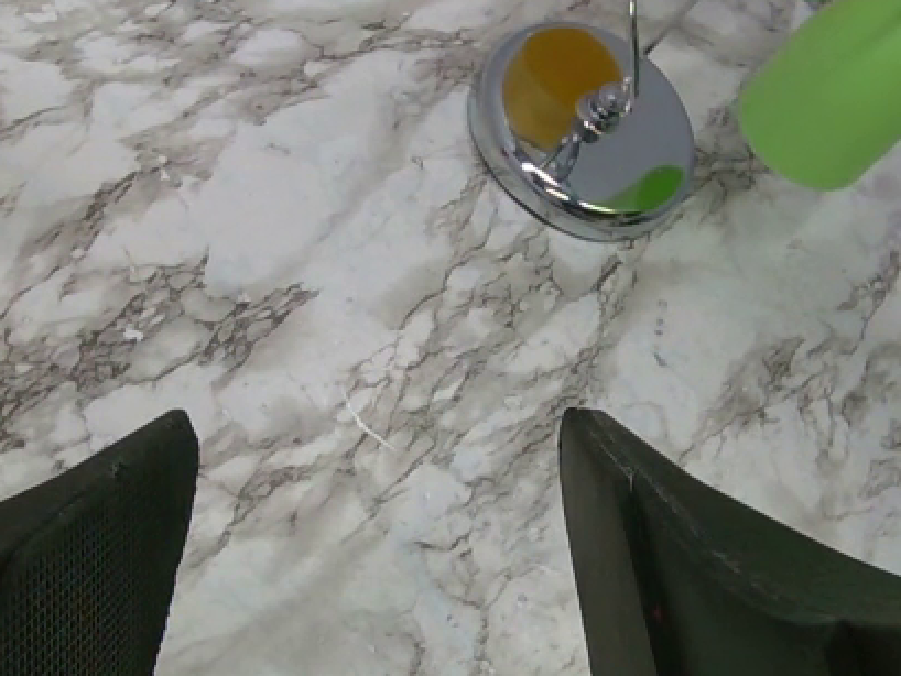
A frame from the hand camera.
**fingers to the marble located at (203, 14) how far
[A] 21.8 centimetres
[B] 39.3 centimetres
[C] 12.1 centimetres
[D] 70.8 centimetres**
B

